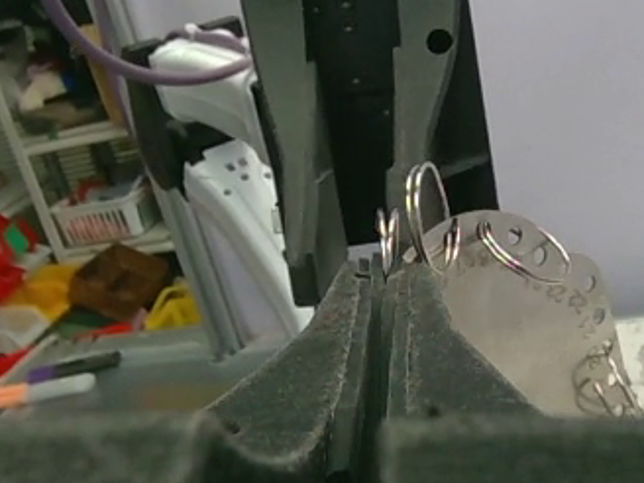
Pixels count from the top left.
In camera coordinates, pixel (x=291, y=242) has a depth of 8 inches.
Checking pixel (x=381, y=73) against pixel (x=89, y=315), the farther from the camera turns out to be pixel (x=89, y=315).
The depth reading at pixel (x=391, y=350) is 4 inches.
